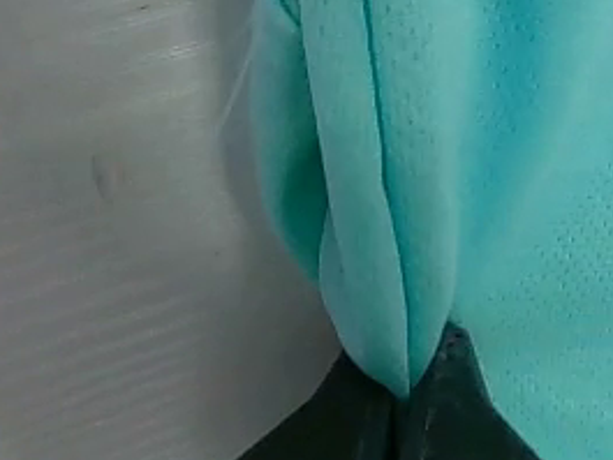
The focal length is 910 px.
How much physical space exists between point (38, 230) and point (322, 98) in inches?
1.58

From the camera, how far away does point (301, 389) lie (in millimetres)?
148

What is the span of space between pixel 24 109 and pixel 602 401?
10.7cm

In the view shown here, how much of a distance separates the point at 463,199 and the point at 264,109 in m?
0.030

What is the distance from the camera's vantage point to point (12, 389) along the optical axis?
13.1cm

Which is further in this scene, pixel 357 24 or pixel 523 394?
pixel 523 394

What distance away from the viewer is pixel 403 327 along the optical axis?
12.3 cm

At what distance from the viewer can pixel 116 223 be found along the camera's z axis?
125 millimetres

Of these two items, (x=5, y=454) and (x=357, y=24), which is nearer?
(x=357, y=24)

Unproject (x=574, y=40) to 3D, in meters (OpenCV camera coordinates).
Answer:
(0.037, -0.026, 0.121)

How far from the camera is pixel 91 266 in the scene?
0.127 metres

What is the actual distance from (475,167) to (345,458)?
0.167ft

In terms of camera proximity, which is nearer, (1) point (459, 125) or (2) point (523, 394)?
(1) point (459, 125)

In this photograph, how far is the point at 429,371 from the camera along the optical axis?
4.62 inches

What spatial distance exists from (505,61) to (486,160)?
14mm

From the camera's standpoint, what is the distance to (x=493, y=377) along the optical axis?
0.488 ft

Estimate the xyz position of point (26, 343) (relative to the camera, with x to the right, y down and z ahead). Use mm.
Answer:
(-37, 15, 129)

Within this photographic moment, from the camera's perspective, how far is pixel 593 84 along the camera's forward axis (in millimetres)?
127

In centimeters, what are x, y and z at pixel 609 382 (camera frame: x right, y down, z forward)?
(5.4, 2.7, 15.6)

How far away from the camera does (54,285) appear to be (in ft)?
0.414

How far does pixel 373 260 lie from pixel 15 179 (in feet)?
0.149
